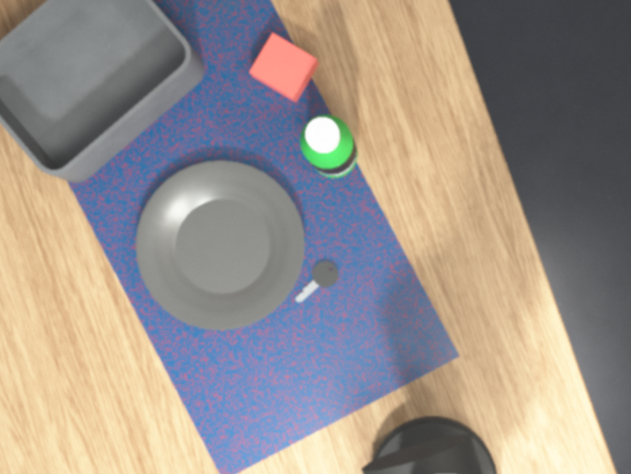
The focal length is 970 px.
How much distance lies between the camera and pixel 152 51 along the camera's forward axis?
1.03 metres

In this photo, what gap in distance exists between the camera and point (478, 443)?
932mm

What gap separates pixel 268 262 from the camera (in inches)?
39.30

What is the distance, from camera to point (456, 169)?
988 millimetres

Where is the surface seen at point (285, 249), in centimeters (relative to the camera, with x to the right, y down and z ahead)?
(-3.0, 1.3, 99.0)

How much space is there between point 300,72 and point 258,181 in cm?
11.8

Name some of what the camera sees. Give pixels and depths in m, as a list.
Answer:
- bottle [329, 146]: 0.890 m
- key [320, 278]: 0.992 m
- plate [220, 245]: 1.006 m

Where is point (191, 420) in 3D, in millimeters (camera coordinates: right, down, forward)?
(-127, 189, 1001)

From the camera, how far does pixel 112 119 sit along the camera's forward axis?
1.03 meters

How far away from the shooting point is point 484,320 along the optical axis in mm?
974

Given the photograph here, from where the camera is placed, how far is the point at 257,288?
99.4 centimetres

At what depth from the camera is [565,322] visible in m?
1.72

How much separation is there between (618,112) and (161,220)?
103.6 cm
